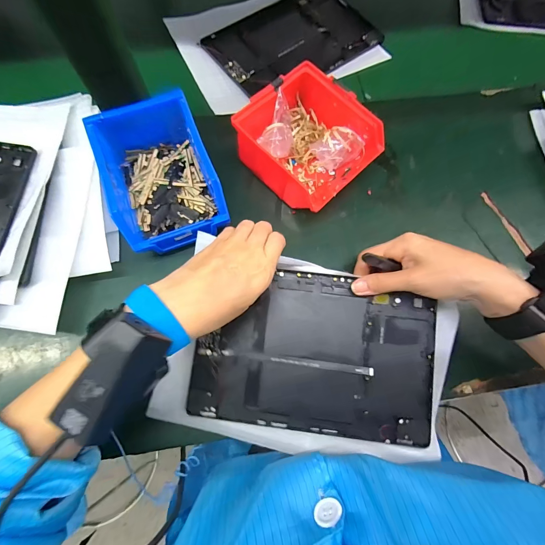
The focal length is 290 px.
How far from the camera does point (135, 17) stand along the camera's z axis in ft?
2.568

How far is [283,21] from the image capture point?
459 mm

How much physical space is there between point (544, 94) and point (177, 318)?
0.542m

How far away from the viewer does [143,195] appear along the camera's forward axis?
320mm

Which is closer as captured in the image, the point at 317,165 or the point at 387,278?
the point at 387,278

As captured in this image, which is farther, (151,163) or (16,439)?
(151,163)

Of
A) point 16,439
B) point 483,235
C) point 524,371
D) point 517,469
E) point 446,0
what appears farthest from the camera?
point 517,469

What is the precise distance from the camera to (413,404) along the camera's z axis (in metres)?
0.282

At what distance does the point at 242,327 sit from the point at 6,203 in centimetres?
27.1

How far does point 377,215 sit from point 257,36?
0.333m

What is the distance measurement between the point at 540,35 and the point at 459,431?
1035 millimetres

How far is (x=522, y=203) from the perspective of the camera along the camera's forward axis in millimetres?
381

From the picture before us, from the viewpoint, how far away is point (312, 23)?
0.461 m

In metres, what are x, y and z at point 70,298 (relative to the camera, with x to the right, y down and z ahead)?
(-0.204, 0.027, 0.290)

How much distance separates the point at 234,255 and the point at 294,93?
24.0cm

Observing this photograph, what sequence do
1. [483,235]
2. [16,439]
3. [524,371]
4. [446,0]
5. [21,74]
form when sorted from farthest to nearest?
[21,74] → [446,0] → [483,235] → [524,371] → [16,439]

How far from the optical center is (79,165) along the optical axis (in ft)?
1.083

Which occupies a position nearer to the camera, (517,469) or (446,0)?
(446,0)

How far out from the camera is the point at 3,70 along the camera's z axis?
61.2cm

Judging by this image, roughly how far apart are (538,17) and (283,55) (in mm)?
418

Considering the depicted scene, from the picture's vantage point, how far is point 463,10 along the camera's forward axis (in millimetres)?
475

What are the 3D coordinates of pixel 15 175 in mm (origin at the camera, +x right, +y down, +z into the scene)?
(-268, -101, 302)

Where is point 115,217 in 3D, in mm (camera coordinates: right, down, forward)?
(-147, -51, 272)
